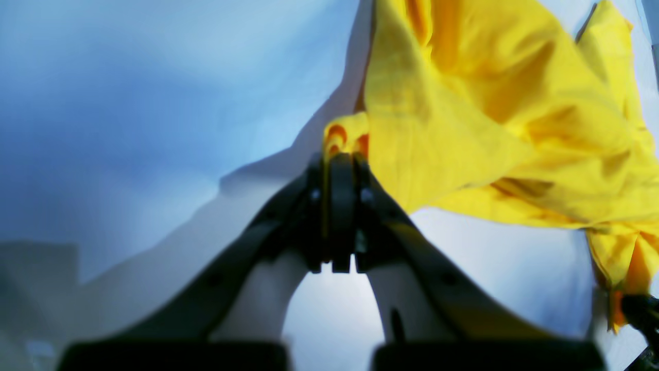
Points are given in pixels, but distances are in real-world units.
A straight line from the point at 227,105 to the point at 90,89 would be six centimetres long.
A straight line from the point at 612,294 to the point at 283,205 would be forty-six centimetres long.
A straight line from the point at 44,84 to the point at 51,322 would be eleven centimetres long.
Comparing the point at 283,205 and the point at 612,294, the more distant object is the point at 612,294.
